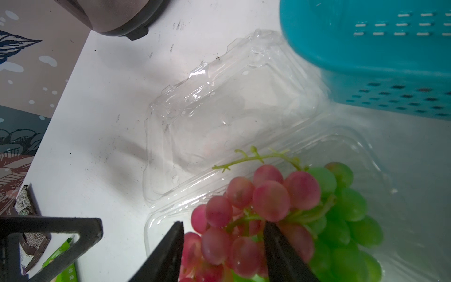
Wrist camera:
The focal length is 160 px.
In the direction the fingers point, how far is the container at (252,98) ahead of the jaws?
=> About 11.6 cm
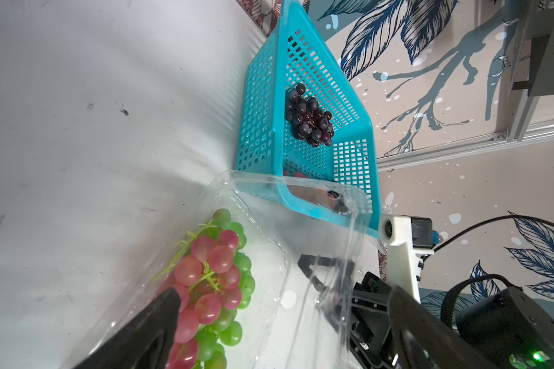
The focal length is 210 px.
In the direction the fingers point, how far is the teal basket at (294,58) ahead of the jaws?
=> About 32.3 cm
